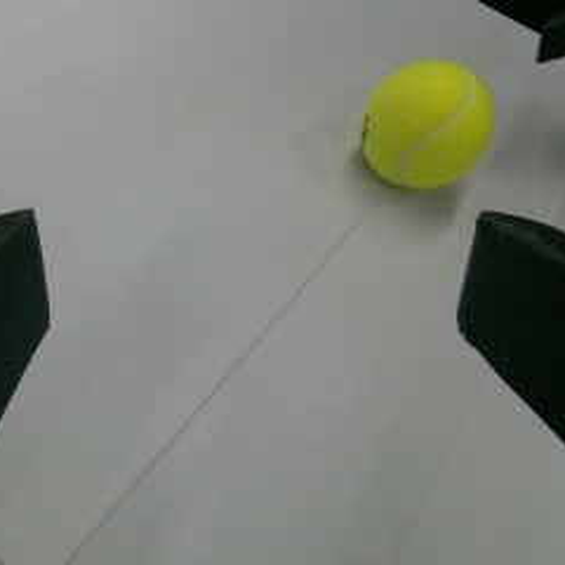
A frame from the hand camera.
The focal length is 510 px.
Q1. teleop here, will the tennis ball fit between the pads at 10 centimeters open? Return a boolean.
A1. True

